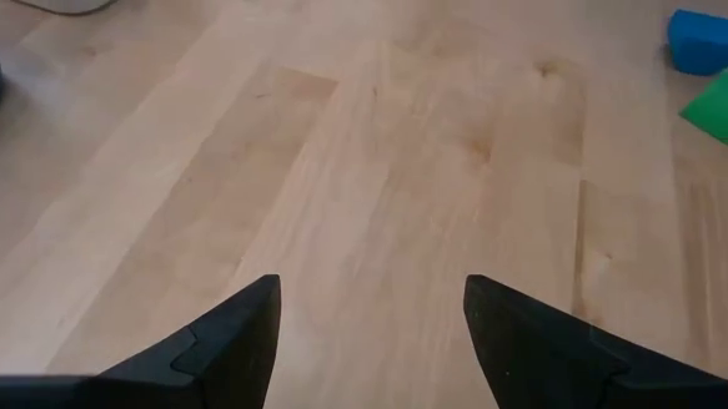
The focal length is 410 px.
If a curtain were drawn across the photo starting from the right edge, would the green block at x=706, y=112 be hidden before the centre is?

yes

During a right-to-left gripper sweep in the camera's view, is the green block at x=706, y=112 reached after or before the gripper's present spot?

before

